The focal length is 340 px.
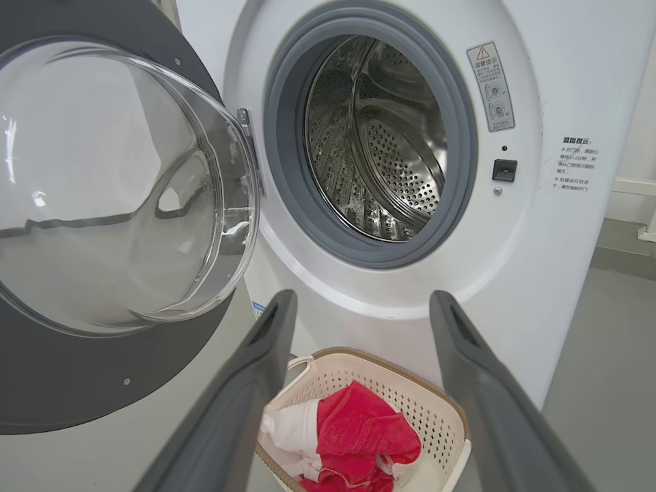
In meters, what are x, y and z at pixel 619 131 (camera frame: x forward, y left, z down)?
(0.243, -0.229, -0.090)

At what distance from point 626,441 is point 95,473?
83.1 cm

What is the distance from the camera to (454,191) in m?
0.360

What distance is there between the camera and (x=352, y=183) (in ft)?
2.272

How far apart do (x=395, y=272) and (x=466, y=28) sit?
0.978ft

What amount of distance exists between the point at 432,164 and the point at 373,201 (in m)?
0.145

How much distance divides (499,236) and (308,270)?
0.325 meters

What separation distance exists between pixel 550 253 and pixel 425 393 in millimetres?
276

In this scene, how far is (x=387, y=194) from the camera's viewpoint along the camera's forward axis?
28.94 inches

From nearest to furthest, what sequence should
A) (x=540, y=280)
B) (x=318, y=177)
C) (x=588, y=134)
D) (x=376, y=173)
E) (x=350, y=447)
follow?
(x=588, y=134) < (x=540, y=280) < (x=350, y=447) < (x=318, y=177) < (x=376, y=173)

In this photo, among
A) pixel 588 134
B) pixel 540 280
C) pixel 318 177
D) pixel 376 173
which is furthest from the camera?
pixel 376 173

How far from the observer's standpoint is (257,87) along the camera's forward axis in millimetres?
483

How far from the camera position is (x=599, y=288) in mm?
789

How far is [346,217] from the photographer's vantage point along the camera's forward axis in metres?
0.603

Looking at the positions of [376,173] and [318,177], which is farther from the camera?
[376,173]

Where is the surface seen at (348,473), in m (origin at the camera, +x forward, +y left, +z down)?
(0.395, -0.024, 0.270)

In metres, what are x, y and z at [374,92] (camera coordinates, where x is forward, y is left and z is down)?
(0.655, -0.090, -0.304)

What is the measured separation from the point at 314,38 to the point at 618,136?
32.3 cm

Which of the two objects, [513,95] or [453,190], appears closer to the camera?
[513,95]

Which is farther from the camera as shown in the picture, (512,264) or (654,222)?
(654,222)

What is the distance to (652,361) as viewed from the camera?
1.908 ft

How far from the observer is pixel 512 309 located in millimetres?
361

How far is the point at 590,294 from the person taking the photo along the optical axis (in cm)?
75.9
